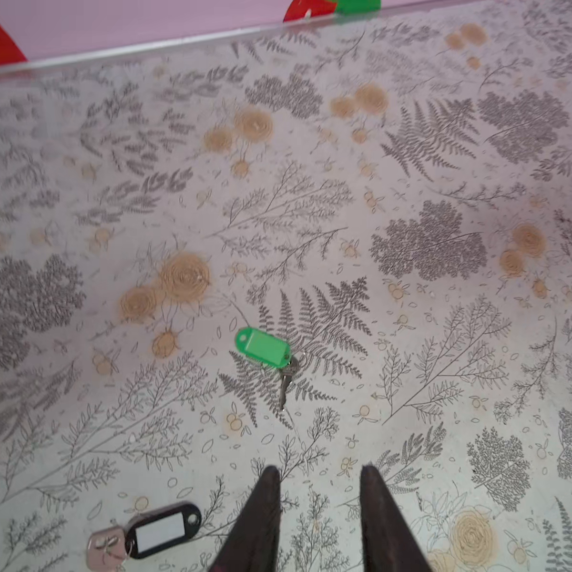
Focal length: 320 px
- Can you confirm the jaws are lined up with the green key seen at (261, 346) to within 4 centimeters?
- no
- How far forward of the tool tip is the black-rimmed key seen at (163, 530), along the tool axis, in cm?
- 7.2 centimeters
- Forward gap along the gripper's pointing direction between gripper tips and the green key seen at (261, 346), in cm?
- 16.5 centimeters
- My fingers vs the black-rimmed key seen at (163, 530): how far apart, left to right, in cm?
- 10.9 centimeters left
- Please tell me how far I should go up or down in the gripper frame to center on the black-rimmed key seen at (163, 530). Answer in cm.
- 14.5 centimeters down
